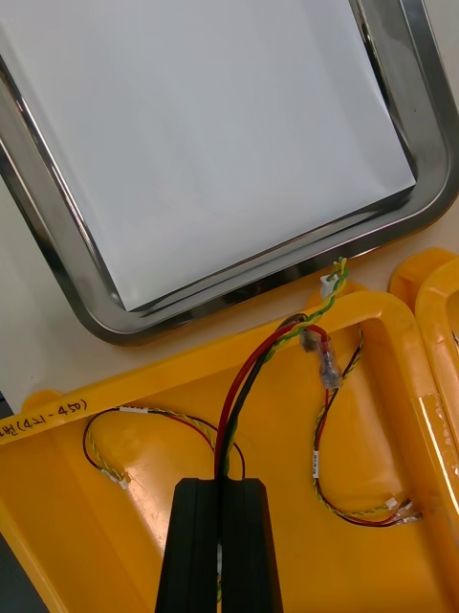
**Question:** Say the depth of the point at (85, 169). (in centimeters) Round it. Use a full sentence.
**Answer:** The point at (85, 169) has a depth from the camera of 26 cm.

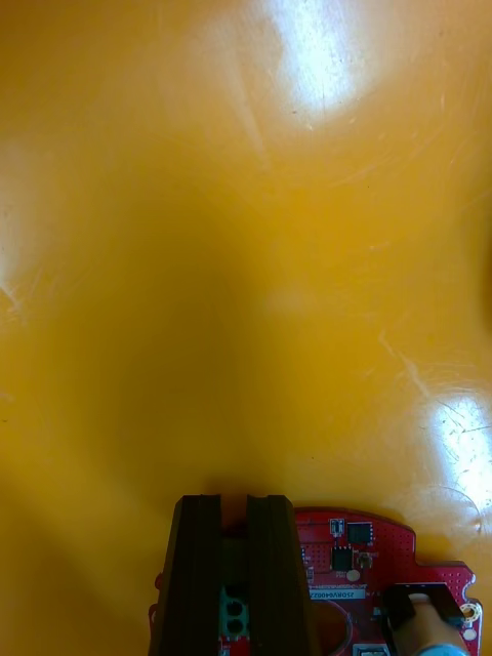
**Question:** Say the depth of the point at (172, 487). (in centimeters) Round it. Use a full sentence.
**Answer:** The point at (172, 487) has a depth from the camera of 10 cm.

